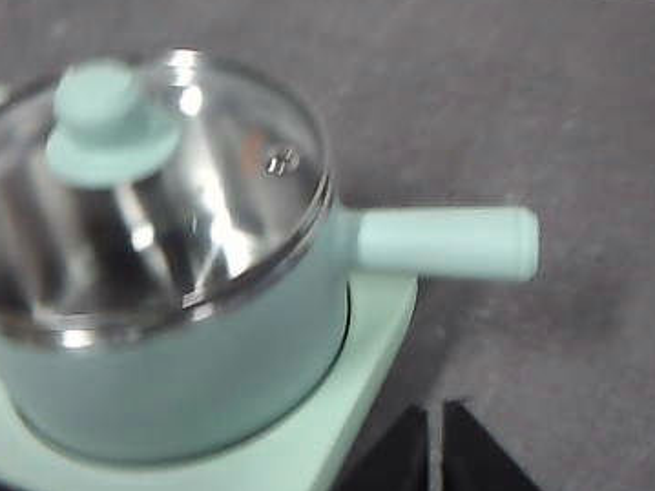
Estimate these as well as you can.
tcp to the pot at <137, 238> along the approach axis, how far
Report lengths in meters. about 0.193 meters
distance left right from fingers to the pot at <137, 238>, in meters? left 0.114 meters
